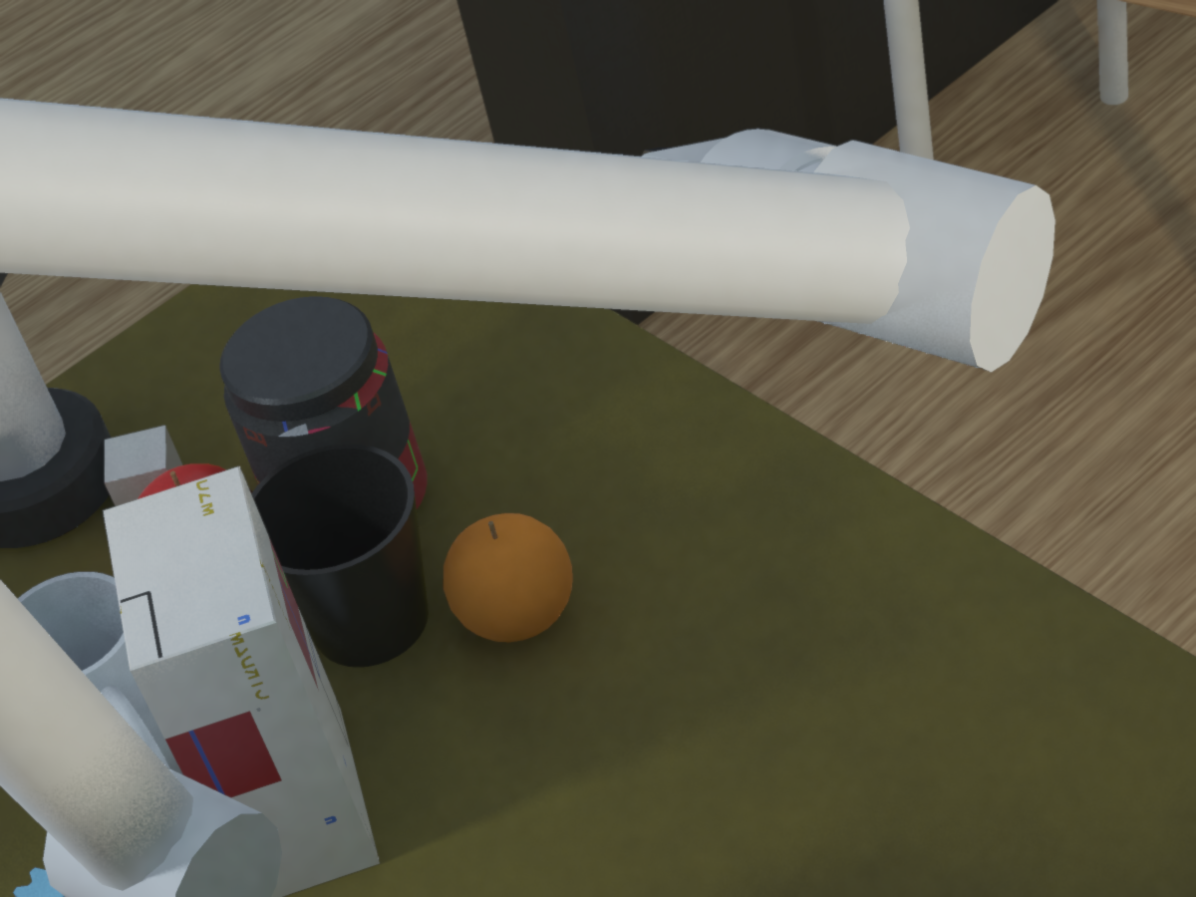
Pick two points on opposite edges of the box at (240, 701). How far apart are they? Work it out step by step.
Physical size ≈ 19.2 cm
Edges: (154, 494), (316, 884)
Size in pixels = √((316 - 154)² + (884 - 494)²) = 422 px
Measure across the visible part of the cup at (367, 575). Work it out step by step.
Physical size ≈ 10.6 cm
Edges: (315, 449), (400, 653)
Size in pixels = √((400 - 315)² + (653 - 449)²) = 221 px
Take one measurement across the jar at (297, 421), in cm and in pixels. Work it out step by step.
Physical size ≈ 8.1 cm
Edges: (241, 441), (398, 388)
Size in pixels = √((398 - 241)² + (441 - 388)²) = 166 px
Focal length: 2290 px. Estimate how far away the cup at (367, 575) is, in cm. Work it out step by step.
Depth = focal length · physical size / size in pixels = 2290 · 10.6 / 221 = 109.8 cm
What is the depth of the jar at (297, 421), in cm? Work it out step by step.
Depth = focal length · physical size / size in pixels = 2290 · 8.1 / 166 = 111.7 cm
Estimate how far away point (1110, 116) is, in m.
2.330
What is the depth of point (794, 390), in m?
2.133
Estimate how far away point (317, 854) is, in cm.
100.6
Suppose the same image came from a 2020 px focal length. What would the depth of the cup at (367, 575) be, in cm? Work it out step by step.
Depth = focal length · physical size / size in pixels = 2020 · 10.6 / 221 = 96.9 cm
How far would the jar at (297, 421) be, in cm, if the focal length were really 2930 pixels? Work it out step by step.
Depth = focal length · physical size / size in pixels = 2930 · 8.1 / 166 = 143.0 cm
